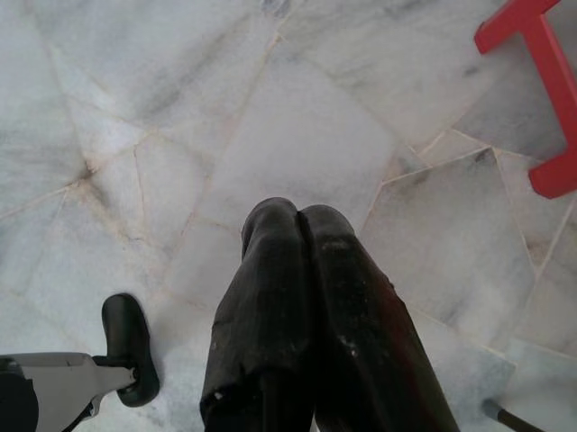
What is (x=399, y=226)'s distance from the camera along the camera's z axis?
0.666 meters

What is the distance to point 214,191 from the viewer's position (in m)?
0.671

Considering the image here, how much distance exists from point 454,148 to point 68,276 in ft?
2.450

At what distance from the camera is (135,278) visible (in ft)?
2.171

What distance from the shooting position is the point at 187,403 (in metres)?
0.641

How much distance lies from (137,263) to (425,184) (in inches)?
21.45

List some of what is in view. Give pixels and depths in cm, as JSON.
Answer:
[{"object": "stool", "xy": [550, 63], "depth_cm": 55.3}]

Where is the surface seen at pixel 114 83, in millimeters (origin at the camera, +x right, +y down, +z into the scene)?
(-332, -242, 699)

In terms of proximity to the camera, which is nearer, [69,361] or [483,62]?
[69,361]

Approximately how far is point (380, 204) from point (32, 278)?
0.652 metres

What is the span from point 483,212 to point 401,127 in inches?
8.51

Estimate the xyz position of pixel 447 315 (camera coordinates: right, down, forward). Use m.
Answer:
(0.285, 0.190, 0.654)

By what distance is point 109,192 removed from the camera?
2.225ft

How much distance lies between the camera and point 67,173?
68.6 centimetres

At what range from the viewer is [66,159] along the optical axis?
0.688 meters

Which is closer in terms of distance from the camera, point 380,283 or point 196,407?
point 380,283

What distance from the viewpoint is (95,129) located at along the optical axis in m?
0.691

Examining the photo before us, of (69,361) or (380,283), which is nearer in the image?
(380,283)
